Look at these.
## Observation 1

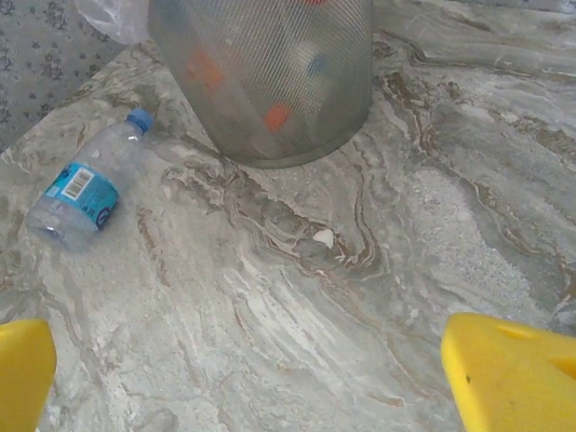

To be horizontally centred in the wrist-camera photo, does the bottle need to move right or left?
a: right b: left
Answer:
a
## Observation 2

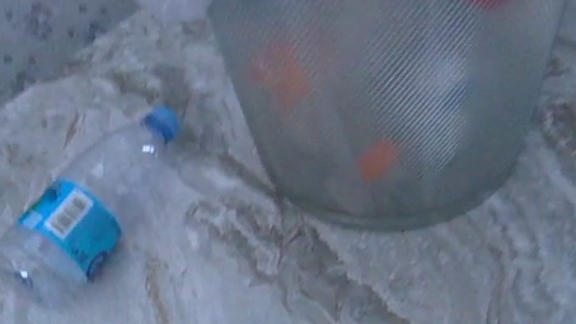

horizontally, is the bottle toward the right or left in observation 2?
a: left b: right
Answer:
a
